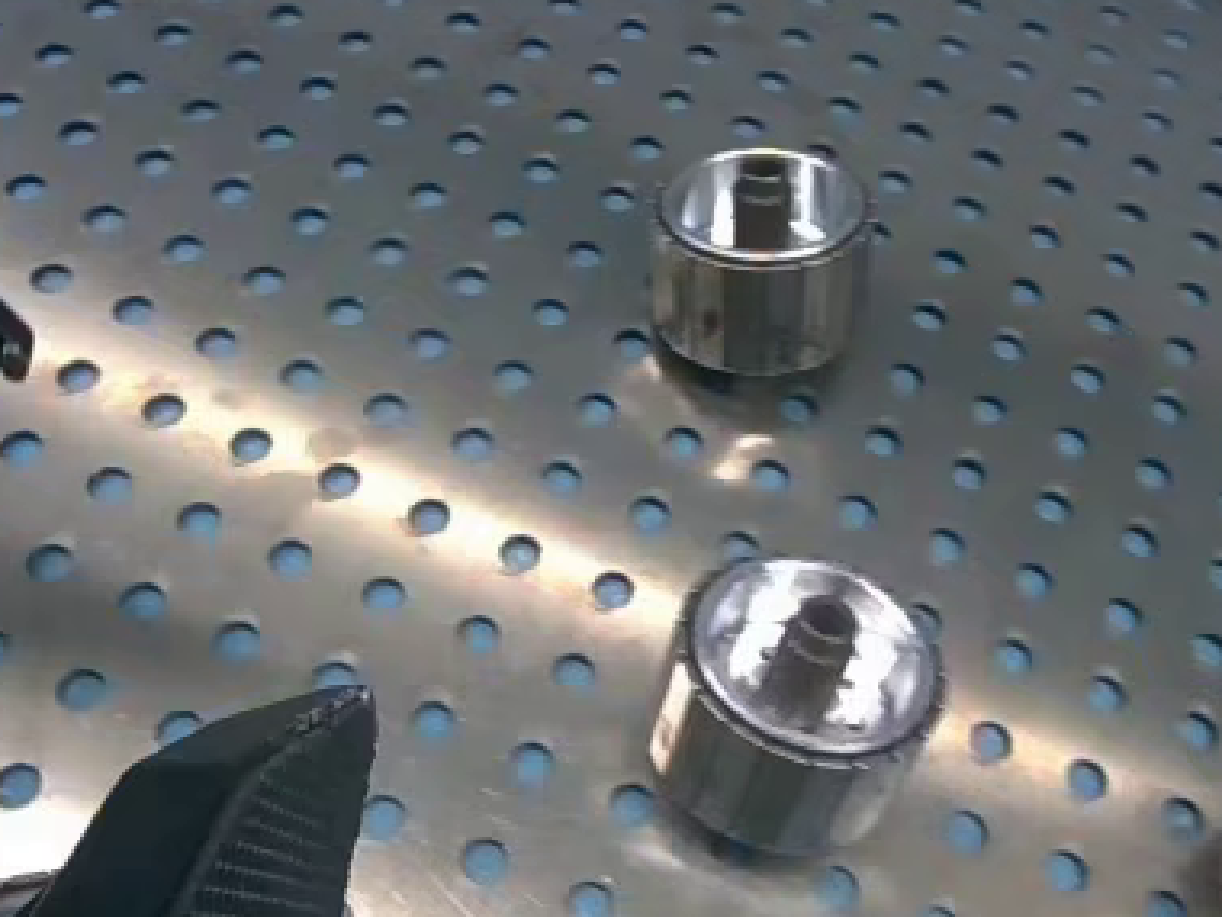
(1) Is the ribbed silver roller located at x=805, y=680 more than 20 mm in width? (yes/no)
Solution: Yes
